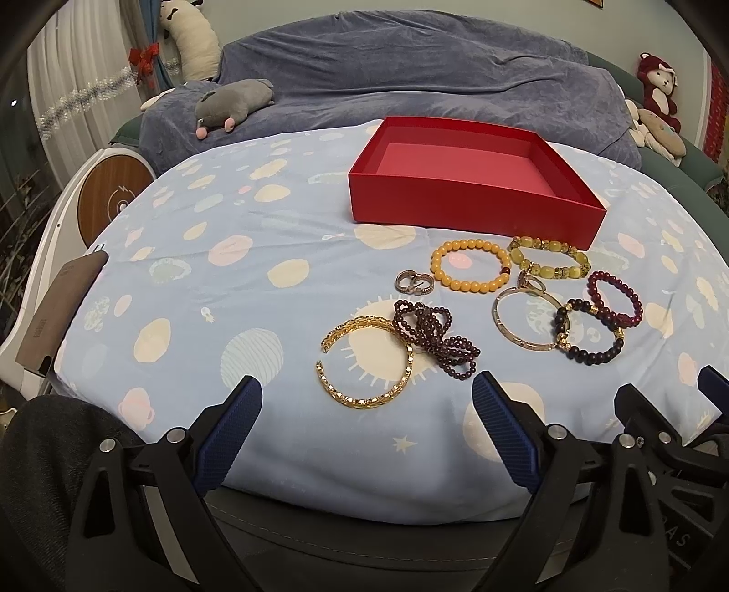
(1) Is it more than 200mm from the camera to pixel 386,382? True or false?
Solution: false
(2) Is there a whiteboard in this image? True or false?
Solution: false
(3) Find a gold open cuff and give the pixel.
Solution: 367,359
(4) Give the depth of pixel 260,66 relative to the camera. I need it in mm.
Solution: 1067mm
